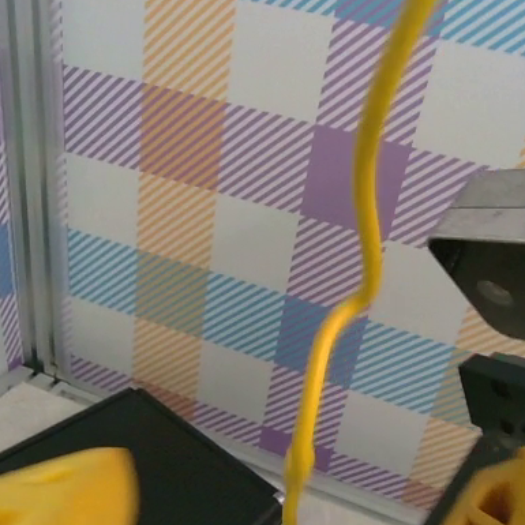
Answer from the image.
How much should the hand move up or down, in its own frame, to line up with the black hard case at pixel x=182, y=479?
10.7 in down
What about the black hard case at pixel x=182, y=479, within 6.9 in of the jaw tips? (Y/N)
N
